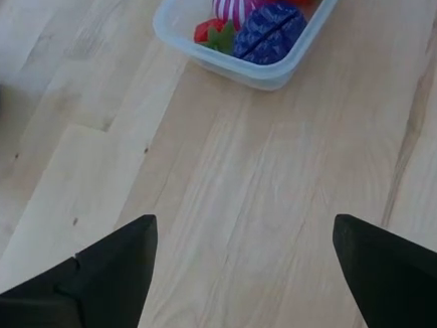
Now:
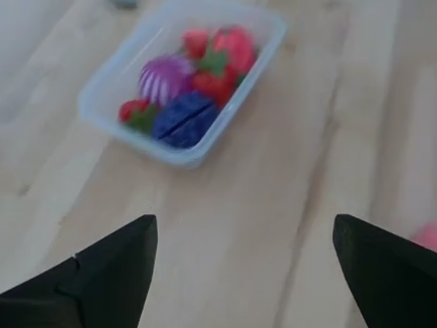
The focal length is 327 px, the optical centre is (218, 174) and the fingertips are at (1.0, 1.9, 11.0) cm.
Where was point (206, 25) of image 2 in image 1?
out of view
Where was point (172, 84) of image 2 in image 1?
out of view
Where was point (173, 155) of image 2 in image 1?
[256, 73]
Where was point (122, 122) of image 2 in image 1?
[199, 43]
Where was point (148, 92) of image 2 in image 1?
[224, 9]
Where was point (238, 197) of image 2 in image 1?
[329, 118]
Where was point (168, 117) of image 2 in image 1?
[248, 32]
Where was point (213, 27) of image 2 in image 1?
out of view
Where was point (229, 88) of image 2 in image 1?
out of view
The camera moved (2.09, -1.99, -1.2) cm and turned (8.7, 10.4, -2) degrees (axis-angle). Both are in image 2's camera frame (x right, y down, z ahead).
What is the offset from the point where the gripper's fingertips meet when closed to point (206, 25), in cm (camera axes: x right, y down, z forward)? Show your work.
Same point in image 1: out of view, so can't triangulate
Estimated depth ≈ 32.0 cm
Right of the camera = (x - centre x) · depth / focal length = (206 - 218) · 32.0 / 327 = -1.2 cm
Down from the camera = (y - centre y) · depth / focal length = (25 - 174) · 32.0 / 327 = -14.6 cm
Offset = (right, down, depth) - fingertips = (-1.2, -14.6, 32.0) - (1.0, 1.9, 11.0) = (-2.2, -16.5, 21.0) cm
Between the fingers? no
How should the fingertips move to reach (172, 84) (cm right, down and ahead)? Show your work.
Same point in image 1: out of view, so can't triangulate
Estimated depth ≈ 27.3 cm
Right of the camera = (x - centre x) · depth / focal length = (172 - 218) · 27.3 / 327 = -3.8 cm
Down from the camera = (y - centre y) · depth / focal length = (84 - 174) · 27.3 / 327 = -7.5 cm
Offset = (right, down, depth) - fingertips = (-3.8, -7.5, 27.3) - (1.0, 1.9, 11.0) = (-4.8, -9.4, 16.3) cm
Between the fingers? no
